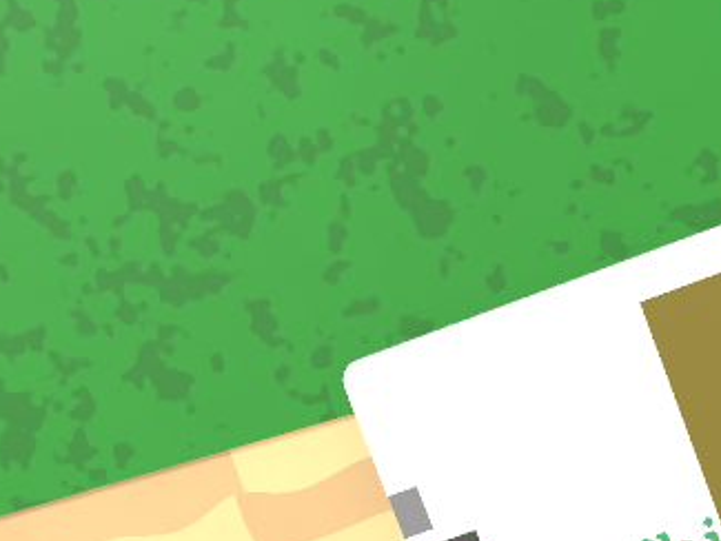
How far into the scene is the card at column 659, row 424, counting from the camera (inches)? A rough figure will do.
10 in
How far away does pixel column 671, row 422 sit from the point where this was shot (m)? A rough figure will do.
0.24 m
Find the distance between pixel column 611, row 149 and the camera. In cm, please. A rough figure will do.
24 cm
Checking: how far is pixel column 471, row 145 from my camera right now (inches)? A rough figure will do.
9 in
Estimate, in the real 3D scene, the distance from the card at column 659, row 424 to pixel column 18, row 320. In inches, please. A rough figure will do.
4 in
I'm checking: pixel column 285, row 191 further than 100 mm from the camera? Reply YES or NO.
YES
